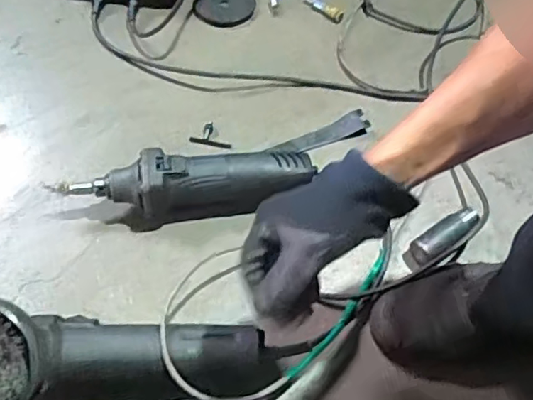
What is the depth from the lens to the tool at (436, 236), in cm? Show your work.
Edge pixels: (406, 266), (478, 212)
Physical size parallel to the image plane ≈ 10.6 cm
Size in the image = √((478 − 406)² + (266 − 212)²) = 90 px
Focal length ≈ 560 px
Distance = focal length × physical size ÷ size in the image = 560 × 10.6 ÷ 90 = 66.0 cm
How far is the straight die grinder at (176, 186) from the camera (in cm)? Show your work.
Edge pixels: (65, 186), (297, 186)
Physical size parallel to the image plane ≈ 26.8 cm
Size in the image = 297 − 65 = 232 px
Distance = focal length × physical size ÷ size in the image = 560 × 26.8 ÷ 232 = 64.7 cm
